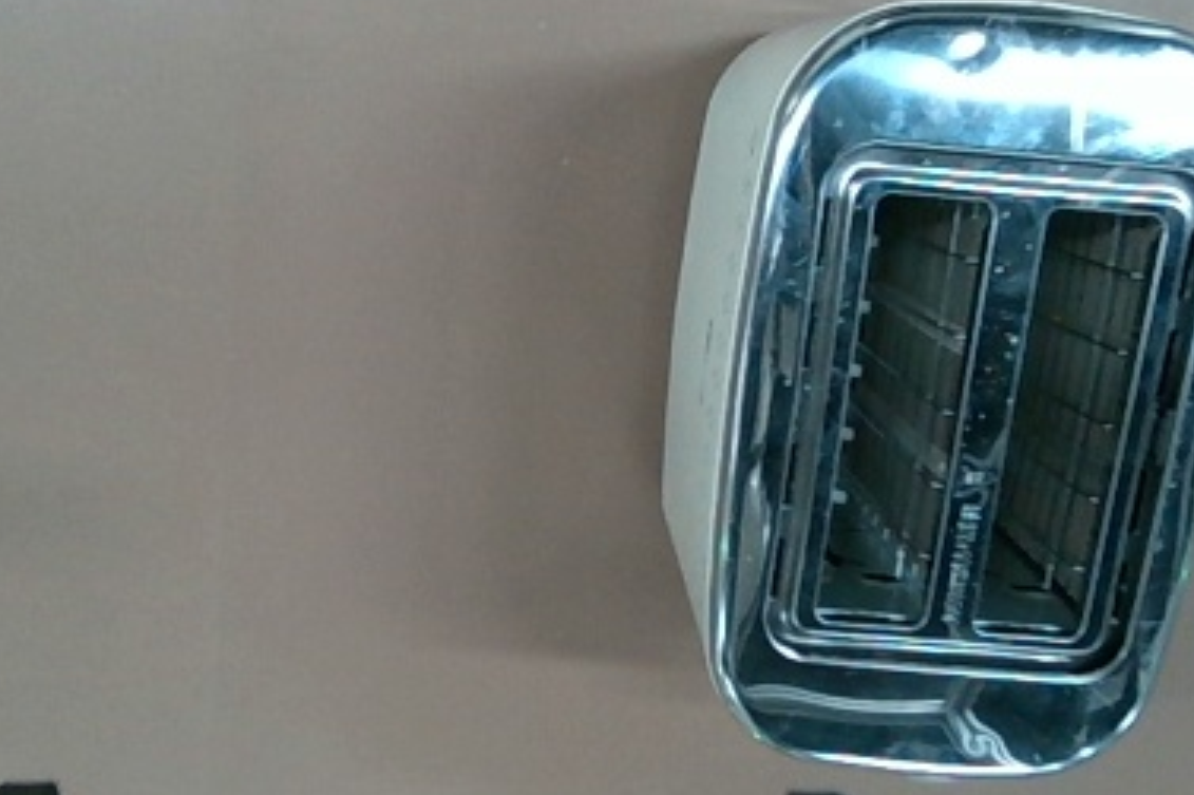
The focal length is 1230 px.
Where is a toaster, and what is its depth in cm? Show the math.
Pixel: (970, 432)
Edge pixels: (891, 763), (1005, 5)
Size in pixels = √((1005 − 891)² + (763 − 5)²) = 767 px
Actual size ≈ 24.2 cm
Depth = focal length × actual size ÷ size in pixels = 1230 × 24.2 ÷ 767 = 38.8 cm
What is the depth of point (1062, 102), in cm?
35.6
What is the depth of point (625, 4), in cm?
52.6
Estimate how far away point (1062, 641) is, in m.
0.396
